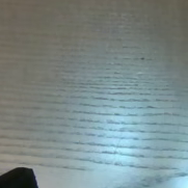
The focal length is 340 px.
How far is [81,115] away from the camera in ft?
0.916

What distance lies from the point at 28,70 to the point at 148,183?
0.132 m

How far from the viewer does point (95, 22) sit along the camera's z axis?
0.842 feet

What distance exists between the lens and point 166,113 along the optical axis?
0.268 metres

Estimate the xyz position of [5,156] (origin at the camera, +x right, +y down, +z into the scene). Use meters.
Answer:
(-0.065, 0.048, 0.299)

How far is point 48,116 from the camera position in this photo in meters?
0.284

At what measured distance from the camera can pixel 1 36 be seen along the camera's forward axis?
0.891ft

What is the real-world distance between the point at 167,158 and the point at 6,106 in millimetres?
132

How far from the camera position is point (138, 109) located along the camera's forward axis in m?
0.271

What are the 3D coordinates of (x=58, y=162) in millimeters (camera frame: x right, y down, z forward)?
(-26, 55, 294)

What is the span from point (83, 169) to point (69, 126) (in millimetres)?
39

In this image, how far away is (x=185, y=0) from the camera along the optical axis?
24.0 centimetres

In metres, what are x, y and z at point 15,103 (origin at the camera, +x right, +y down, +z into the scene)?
(-0.056, 0.006, 0.285)

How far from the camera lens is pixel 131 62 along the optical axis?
26.1 cm

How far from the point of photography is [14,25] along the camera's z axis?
0.878 feet

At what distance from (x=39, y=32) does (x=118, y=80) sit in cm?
6.8

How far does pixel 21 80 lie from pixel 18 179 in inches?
7.39

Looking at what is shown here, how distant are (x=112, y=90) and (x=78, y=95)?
2.6 cm
